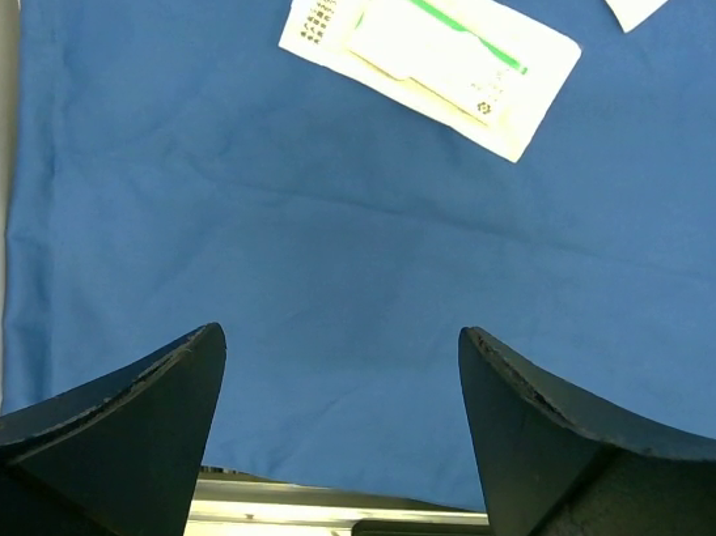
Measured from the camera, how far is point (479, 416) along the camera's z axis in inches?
4.96

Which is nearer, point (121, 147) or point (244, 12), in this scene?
point (244, 12)

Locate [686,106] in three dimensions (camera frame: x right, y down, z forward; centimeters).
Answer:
(16.3, -8.0, 25.3)

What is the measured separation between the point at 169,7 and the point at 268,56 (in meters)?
0.050

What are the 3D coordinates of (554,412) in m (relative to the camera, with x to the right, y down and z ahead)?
(0.032, 0.024, 0.083)

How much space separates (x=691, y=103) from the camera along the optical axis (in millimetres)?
253

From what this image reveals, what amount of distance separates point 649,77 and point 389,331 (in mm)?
184

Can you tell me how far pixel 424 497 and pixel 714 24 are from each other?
306 millimetres

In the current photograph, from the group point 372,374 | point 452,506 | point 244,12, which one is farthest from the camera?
point 452,506

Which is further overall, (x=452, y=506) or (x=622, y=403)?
(x=452, y=506)

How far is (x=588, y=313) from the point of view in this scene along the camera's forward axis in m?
0.289

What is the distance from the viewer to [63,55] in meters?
0.248

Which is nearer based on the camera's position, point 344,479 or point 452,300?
point 452,300

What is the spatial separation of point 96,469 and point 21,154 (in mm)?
235

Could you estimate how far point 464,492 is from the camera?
1.083ft

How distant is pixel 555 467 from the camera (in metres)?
0.076

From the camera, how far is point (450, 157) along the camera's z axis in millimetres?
262

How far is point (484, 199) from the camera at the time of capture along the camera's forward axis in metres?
0.269

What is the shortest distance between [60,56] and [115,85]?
28 millimetres

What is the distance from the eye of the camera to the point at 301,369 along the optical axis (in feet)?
0.989

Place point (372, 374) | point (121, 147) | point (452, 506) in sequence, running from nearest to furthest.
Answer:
point (121, 147), point (372, 374), point (452, 506)

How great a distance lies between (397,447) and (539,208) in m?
0.168

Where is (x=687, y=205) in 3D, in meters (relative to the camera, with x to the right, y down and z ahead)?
(0.174, -0.033, 0.269)
